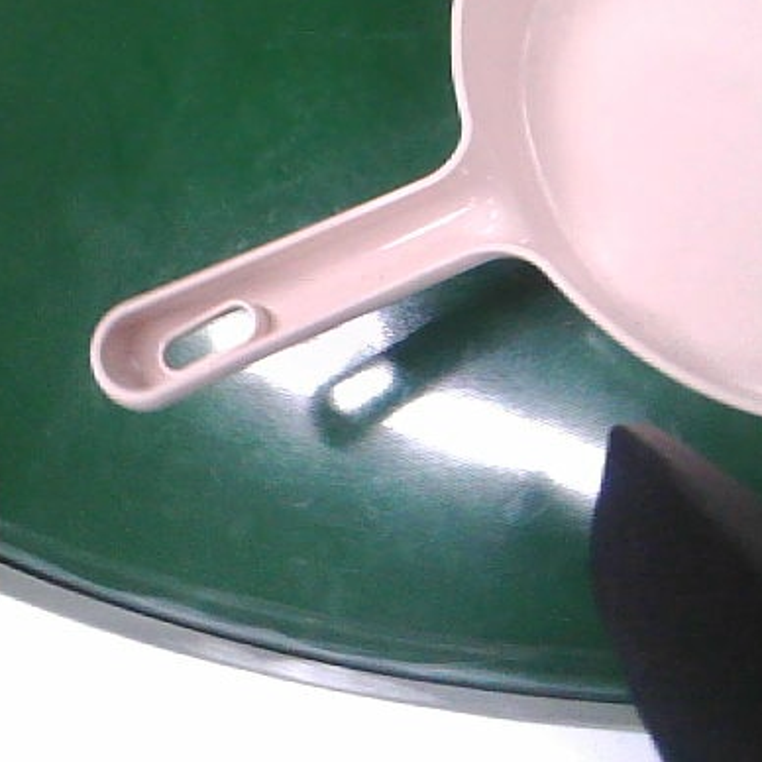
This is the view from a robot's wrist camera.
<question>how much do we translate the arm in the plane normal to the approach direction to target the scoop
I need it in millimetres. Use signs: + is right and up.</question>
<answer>[+141, +21]</answer>
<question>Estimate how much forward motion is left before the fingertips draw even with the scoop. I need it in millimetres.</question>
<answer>229</answer>
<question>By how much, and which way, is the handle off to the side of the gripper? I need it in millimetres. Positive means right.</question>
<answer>+29</answer>
